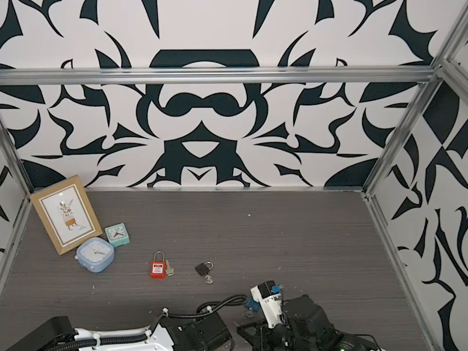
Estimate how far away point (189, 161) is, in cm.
119.2
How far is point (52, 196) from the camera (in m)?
1.015
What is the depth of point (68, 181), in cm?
102.4
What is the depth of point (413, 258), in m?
1.063
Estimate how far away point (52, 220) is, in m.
1.024
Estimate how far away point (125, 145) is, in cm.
115.1
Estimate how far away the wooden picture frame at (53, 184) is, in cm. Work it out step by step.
Edges: (30, 195), (76, 174)
Physical span ≈ 13.9 cm
Apparent span = sqrt((76 - 30)^2 + (195 - 174)^2) = 51 px
Focal length ≈ 360 px
Depth = focal length * physical span / apparent span = 360 * 13.9 / 51 = 98.1 cm
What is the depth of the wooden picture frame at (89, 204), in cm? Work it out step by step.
Edges: (76, 174), (102, 233)
Physical span ≈ 19.0 cm
Apparent span = sqrt((102 - 76)^2 + (233 - 174)^2) = 64 px
Depth = focal length * physical span / apparent span = 360 * 19.0 / 64 = 106.9 cm
